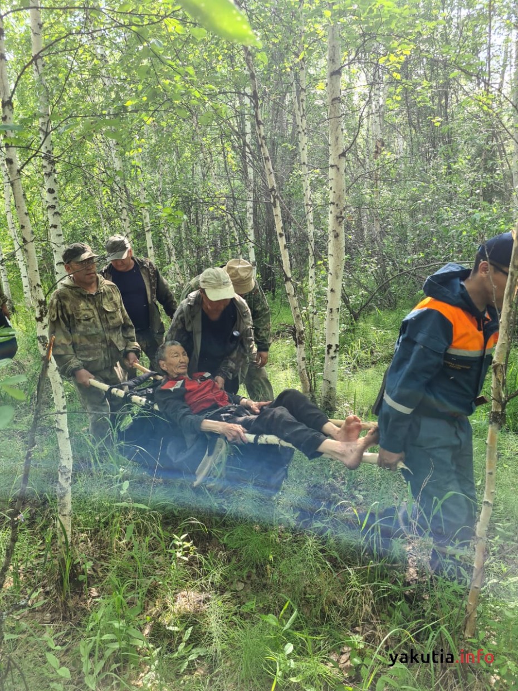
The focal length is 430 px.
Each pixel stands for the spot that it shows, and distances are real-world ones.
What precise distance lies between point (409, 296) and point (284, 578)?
23.3 ft

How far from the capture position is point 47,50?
434cm

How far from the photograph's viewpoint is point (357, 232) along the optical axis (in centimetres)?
988

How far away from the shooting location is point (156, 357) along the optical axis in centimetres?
356

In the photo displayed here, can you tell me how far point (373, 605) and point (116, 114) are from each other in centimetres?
320

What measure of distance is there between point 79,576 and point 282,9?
6.12 metres

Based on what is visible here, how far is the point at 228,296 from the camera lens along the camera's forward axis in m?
3.53

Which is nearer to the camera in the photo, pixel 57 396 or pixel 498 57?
pixel 57 396

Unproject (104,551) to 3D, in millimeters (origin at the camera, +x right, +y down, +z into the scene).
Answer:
(-990, 1323, 2736)

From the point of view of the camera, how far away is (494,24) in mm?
10234

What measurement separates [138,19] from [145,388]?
267 cm

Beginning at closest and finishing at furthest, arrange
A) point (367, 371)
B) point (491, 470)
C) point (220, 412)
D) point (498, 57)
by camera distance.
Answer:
point (491, 470)
point (220, 412)
point (367, 371)
point (498, 57)

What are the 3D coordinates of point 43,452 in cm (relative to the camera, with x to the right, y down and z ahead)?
(-200, 99, 396)

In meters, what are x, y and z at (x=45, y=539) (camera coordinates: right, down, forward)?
(-1.40, 1.27, 2.80)

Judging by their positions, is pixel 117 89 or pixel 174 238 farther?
pixel 174 238

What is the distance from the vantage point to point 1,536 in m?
2.82

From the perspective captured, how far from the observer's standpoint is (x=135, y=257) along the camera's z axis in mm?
4809

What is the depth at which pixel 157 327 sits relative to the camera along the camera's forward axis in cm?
490

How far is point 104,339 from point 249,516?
7.23ft

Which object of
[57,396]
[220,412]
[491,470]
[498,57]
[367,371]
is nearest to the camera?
[491,470]

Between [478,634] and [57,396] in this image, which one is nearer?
[478,634]

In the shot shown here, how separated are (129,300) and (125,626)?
3.27 metres

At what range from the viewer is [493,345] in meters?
2.32
